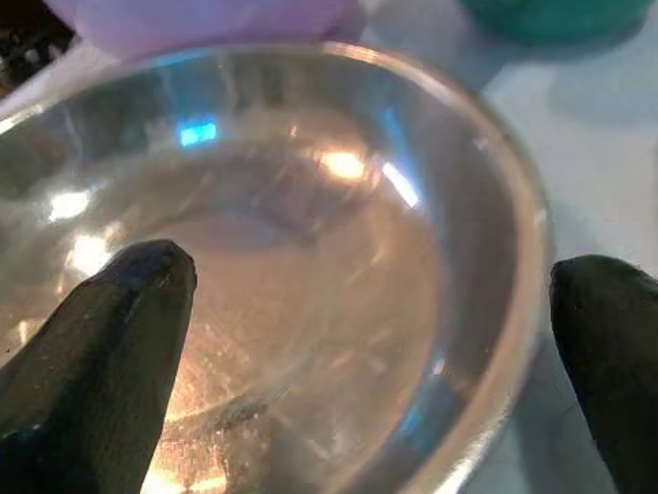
> Estimate how far from the lens the point at 528,100 is. Measure in centimeters. Just the number.
18.2
> In the actual world, the point at 460,479 is how far from the point at 133,56 (centimeters)? Just the number.
17.6
> Tell me the distance from the viewpoint to the point at 241,242. Measure in centimeters. Just the number.
16.2
> How far does the point at 133,56 lie from the point of view of this shot (centimeters)? Just the number.
19.4
> The point at 140,351 further away than the point at 422,127? (yes/no)
No.
> Find the depth of the point at 430,166. Measure in centimeters. Just the number.
14.7
